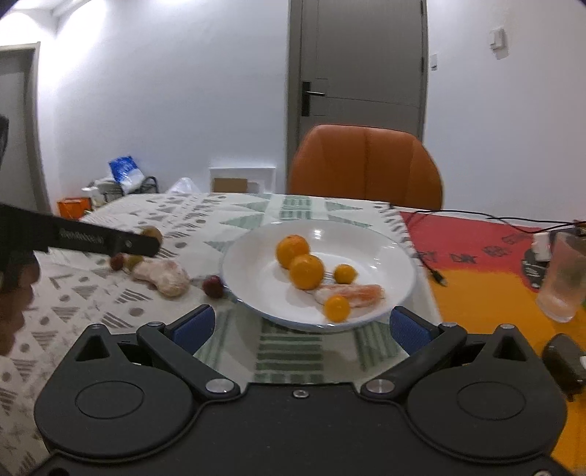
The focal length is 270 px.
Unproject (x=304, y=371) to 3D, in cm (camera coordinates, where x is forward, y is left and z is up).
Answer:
(20.5, -0.3, -10.6)

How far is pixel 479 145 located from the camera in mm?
946

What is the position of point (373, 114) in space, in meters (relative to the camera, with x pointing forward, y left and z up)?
(1.577, -0.461, 0.809)

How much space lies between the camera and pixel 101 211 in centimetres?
53.4

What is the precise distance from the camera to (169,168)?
6.015 feet

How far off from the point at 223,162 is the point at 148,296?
5.493 ft

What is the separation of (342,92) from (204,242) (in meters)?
1.537

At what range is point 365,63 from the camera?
1.433m

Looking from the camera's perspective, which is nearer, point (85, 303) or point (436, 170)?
point (85, 303)

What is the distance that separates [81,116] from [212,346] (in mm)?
2622

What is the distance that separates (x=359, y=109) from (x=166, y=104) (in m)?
1.358

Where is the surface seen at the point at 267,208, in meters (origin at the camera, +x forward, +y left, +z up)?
(0.523, 0.064, 0.064)

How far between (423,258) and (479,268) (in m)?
0.096

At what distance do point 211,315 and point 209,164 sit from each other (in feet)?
6.171

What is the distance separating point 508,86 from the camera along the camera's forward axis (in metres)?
0.658

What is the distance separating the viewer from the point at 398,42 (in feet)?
4.393

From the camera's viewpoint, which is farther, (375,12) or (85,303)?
(375,12)

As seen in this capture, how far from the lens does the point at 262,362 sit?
21.2 centimetres

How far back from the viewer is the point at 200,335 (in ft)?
0.361

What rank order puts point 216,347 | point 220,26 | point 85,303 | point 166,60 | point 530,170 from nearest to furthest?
point 216,347, point 85,303, point 530,170, point 220,26, point 166,60

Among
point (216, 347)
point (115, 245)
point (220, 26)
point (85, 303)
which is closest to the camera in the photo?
point (115, 245)

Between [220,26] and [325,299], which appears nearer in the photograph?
[325,299]

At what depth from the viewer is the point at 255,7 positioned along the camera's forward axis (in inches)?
51.03
